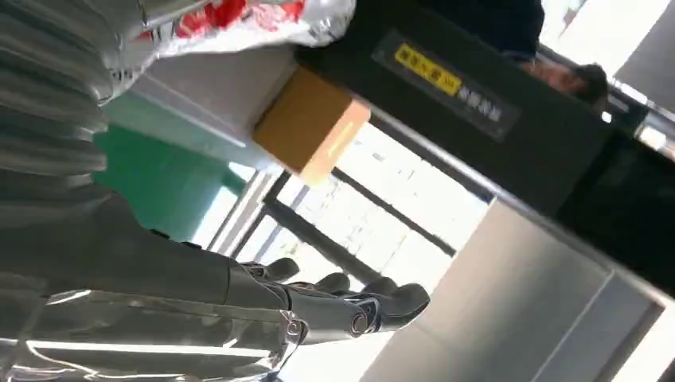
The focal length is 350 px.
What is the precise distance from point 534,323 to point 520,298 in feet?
0.53

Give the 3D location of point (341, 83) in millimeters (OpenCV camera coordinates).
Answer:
(4, -144, 453)

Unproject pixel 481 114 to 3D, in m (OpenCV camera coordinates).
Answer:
(0.175, -0.096, 0.419)

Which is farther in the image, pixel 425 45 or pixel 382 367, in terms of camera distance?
pixel 382 367

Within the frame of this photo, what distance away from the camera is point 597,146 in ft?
1.30

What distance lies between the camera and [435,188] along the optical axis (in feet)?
7.42

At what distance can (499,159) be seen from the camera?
1.358ft

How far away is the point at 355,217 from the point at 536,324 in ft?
4.01

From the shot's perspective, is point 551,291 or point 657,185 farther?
point 551,291

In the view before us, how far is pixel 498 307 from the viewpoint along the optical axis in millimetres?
1935

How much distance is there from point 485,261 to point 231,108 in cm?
186.6

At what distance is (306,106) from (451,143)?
21.9 centimetres

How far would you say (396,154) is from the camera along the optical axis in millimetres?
2297

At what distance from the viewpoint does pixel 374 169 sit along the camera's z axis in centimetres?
230.6

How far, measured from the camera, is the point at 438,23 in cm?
43.2

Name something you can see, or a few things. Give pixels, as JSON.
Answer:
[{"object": "parcel", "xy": [239, 16]}]

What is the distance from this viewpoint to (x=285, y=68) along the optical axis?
47.6 cm

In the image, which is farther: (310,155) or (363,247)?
(363,247)
